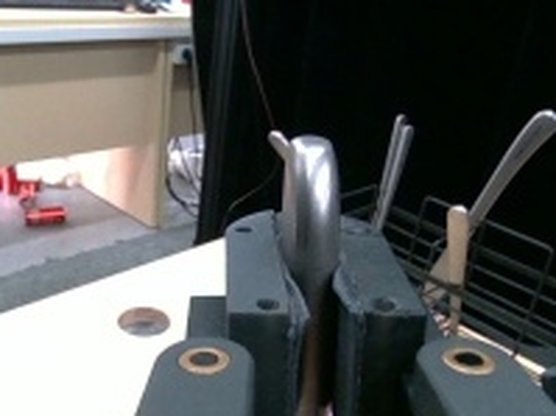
[request] Tell me which of pixel 88,325 and pixel 138,4 is more distant from the lens. Reply in plain English.
[reply] It would be pixel 138,4.
[request] Under 300 centimeters from the camera, pixel 96,269? (Y/N)
[reply] Y
[request] Pixel 96,269 to pixel 88,138, how far? Reply in plain English.
[reply] ~41 centimeters
[request] quick q: pixel 191,12 under 69 centimeters from the cam? (Y/N)
[reply] N
[request] Which has the larger depth value, pixel 305,1 or pixel 381,372? Reply in plain English.
[reply] That's pixel 305,1.
